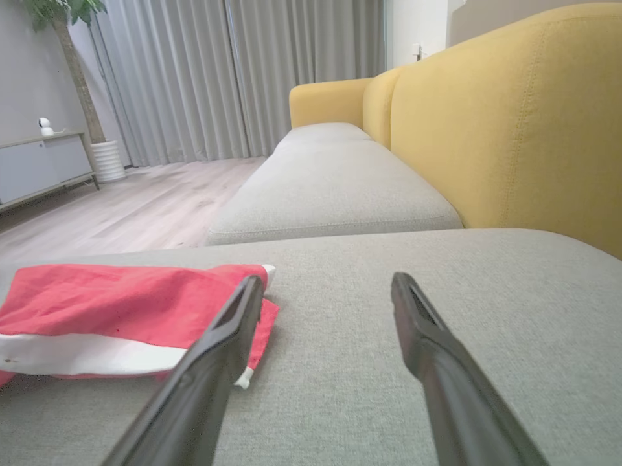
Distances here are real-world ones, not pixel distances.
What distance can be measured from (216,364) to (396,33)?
10.727 ft

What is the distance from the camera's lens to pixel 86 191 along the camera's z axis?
2.89m

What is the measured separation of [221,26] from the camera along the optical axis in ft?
11.08

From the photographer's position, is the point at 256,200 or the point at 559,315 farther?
the point at 256,200

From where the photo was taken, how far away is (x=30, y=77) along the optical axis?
8.716ft

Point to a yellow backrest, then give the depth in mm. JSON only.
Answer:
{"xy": [523, 117], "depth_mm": 513}

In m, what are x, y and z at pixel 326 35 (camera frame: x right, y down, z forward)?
(0.164, -2.011, 3.385)

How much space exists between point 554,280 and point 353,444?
0.911 ft

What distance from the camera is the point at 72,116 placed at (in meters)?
3.07

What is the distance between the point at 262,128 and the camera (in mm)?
3724

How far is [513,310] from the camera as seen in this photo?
27.4cm

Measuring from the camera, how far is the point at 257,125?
3711 mm

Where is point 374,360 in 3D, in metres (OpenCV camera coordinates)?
(0.048, 0.097, 0.233)

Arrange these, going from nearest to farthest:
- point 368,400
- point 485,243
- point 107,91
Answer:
point 368,400 → point 485,243 → point 107,91

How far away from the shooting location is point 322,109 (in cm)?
276.4

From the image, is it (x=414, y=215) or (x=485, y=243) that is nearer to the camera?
(x=485, y=243)

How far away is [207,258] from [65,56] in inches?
137.84

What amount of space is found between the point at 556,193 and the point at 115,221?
2.16 metres
